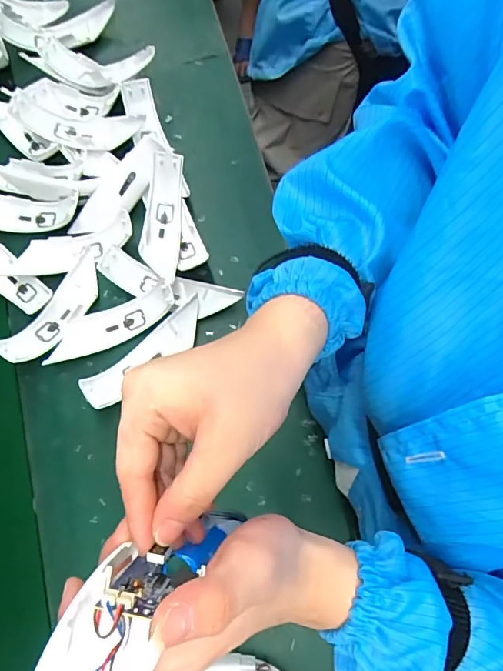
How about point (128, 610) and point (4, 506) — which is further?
point (4, 506)

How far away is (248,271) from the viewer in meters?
0.623

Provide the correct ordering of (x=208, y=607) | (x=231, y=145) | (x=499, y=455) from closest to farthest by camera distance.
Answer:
(x=208, y=607) < (x=499, y=455) < (x=231, y=145)

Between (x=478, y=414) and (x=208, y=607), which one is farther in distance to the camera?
(x=478, y=414)

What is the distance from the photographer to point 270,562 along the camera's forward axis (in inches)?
7.04

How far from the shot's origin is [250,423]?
208 mm

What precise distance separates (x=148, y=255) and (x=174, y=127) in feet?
0.729

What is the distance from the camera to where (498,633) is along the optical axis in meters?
0.222

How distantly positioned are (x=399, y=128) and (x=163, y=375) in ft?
0.673

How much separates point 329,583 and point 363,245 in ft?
0.603

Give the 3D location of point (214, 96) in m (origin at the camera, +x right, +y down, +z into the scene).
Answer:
(-0.059, -0.365, 0.748)

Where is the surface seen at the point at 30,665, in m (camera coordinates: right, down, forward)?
(-0.292, 0.436, 0.547)

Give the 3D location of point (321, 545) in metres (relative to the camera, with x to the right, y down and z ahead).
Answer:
(0.035, 0.105, 0.221)

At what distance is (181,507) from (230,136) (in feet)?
2.092

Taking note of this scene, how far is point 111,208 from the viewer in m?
0.637

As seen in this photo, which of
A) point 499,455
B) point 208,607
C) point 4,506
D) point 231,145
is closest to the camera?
point 208,607

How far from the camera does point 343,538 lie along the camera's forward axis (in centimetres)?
51.8

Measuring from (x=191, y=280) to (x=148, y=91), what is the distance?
0.944 feet

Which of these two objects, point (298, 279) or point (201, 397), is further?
point (298, 279)

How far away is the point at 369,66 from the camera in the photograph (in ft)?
2.833

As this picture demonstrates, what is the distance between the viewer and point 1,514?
0.612 m

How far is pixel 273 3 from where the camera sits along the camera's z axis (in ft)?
2.570

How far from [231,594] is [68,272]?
1.777ft
